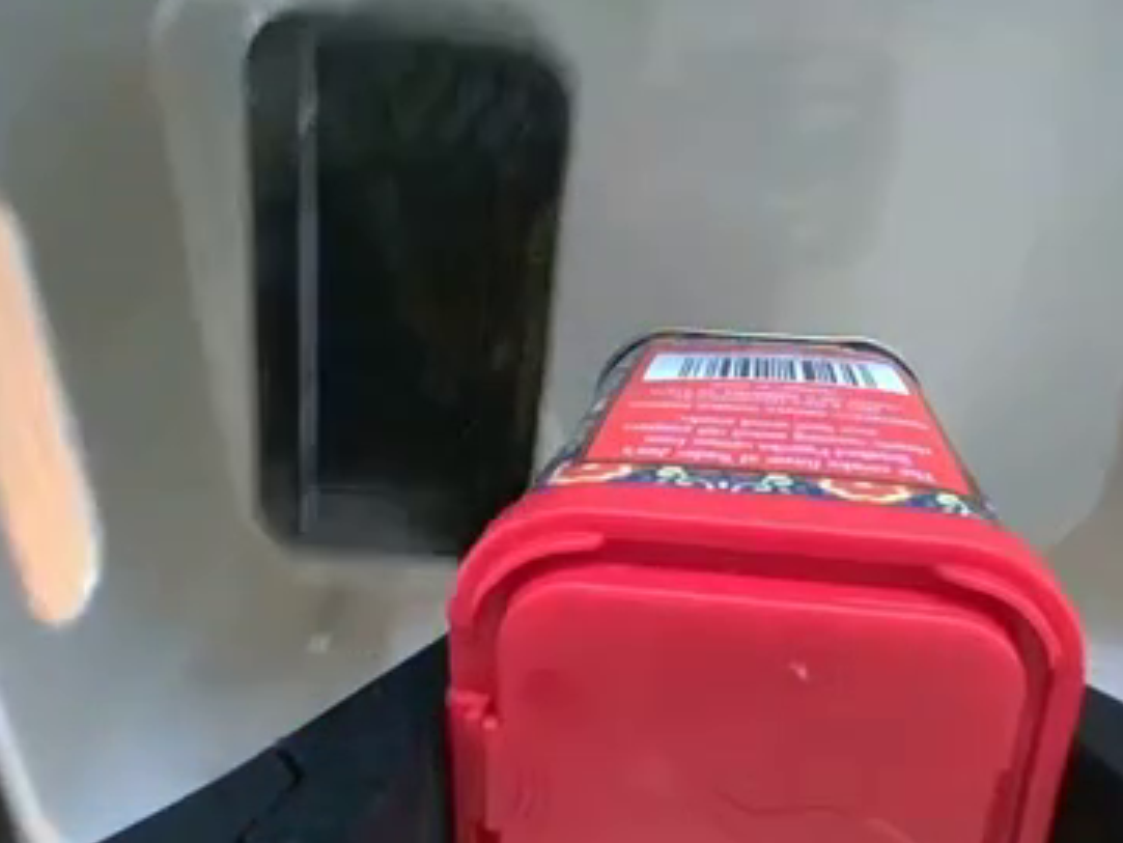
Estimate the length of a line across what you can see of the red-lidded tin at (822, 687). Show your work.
Actual size ≈ 4.6 cm
Edges: (452, 687), (1081, 687)
Apparent size = 1081 − 452 = 629 px
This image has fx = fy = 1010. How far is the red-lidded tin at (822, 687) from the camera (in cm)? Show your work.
Distance from the camera = focal length × actual size / apparent size = 1010 × 4.6 / 629 = 7.4 cm
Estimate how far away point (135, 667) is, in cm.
16.6
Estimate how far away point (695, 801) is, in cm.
7.6
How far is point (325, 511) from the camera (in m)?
0.203
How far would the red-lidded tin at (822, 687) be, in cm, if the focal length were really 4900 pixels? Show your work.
Distance from the camera = focal length × actual size / apparent size = 4900 × 4.6 / 629 = 35.8 cm
